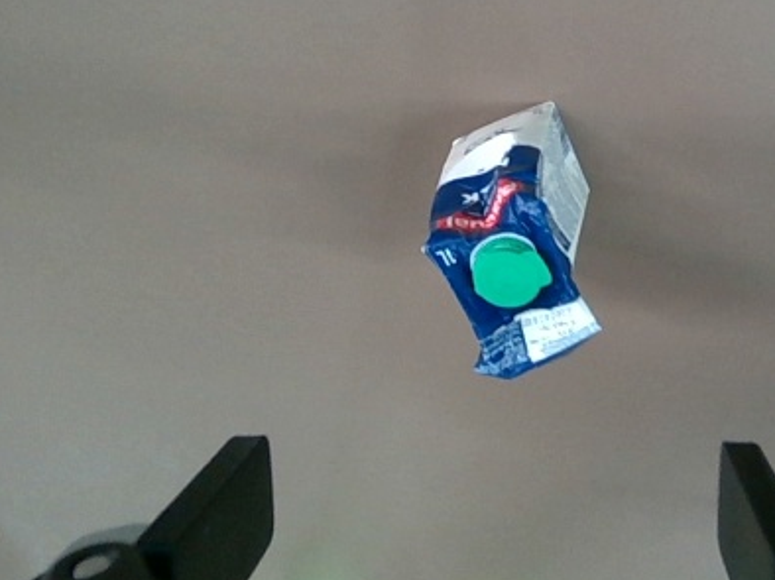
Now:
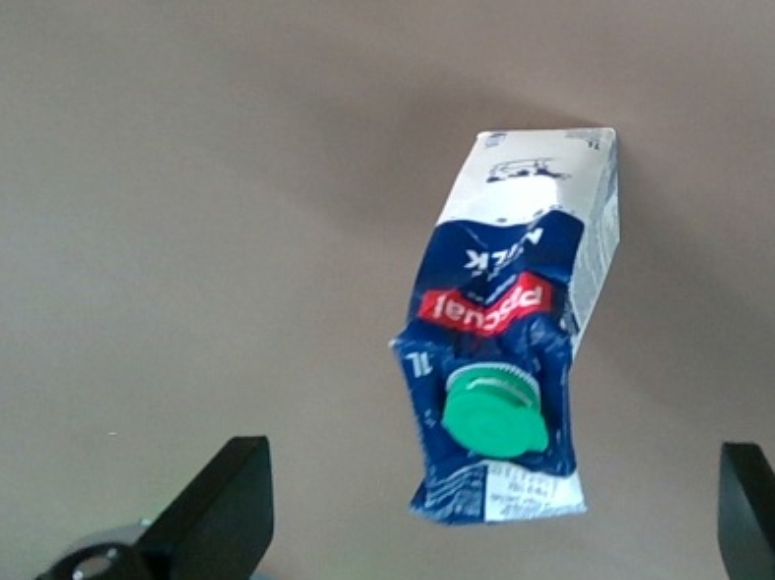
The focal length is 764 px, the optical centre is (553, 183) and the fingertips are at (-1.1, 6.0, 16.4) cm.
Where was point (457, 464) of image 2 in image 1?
[497, 324]
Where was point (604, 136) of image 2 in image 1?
[546, 107]
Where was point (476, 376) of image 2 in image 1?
[487, 246]
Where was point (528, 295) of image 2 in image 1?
[506, 188]
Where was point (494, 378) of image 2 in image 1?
[500, 243]
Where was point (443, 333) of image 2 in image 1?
[457, 234]
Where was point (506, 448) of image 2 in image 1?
[526, 294]
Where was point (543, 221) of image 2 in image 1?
[509, 153]
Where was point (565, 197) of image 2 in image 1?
[521, 138]
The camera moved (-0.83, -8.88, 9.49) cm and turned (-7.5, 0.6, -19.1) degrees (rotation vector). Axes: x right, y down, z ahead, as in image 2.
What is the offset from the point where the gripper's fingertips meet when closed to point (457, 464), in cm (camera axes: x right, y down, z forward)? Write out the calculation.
Same point in image 1: (497, 324)
Lens distortion: small
With the camera's turn undone = (497, 324) rotated by (7.5, -0.6, 19.1) degrees = (464, 197)
Parallax in y = 197 - 464 = -267 px
Pixels from centre = 197 - 183 = 14 px
Depth = (focal length × move down - pixels from centre × move ahead) / parallax = (764 × (-8.88) - 14 × 9.49) / (-267) = (-6784.32 - 132.86) / (-267) = -6917.18 / (-267) = 25.9 cm
Right of the camera = (x - centre x) × depth / focal length = (457 - 553) × 25.9 / 764 = -3.3 cm
Down from the camera = (y - centre y) × depth / focal length = (464 - 183) × 25.9 / 764 = 9.5 cm
From the fingertips = (right, down, depth) - fingertips = (-3.3, 9.5, 25.9) - (-1.1, 6.0, 16.4) = (-2.2, 3.5, 9.5) cm
Would closing now pinch that exact spot? no
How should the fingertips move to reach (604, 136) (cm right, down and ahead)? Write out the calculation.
Same point in image 1: (546, 107)
Lens distortion: small
With the camera's turn undone = (546, 107) rotated by (7.5, -0.6, 19.1) degrees = (580, 7)
Parallax in y = 7 - 136 = -129 px
Pixels from centre = 7 - 183 = -176 px
Depth = (focal length × move down - pixels from centre × move ahead) / parallax = (764 × (-8.88) - (-176) × 9.49) / (-129) = (-6784.32 - (-1670.24)) / (-129) = -5114.08 / (-129) = 39.6 cm
Right of the camera = (x - centre x) × depth / focal length = (604 - 553) × 39.6 / 764 = 2.6 cm
Down from the camera = (y - centre y) × depth / focal length = (136 - 183) × 39.6 / 764 = -2.4 cm
From the fingertips = (right, down, depth) - fingertips = (2.6, -2.4, 39.6) - (-1.1, 6.0, 16.4) = (3.7, -8.4, 23.2) cm
Would closing now pinch that exact spot? no
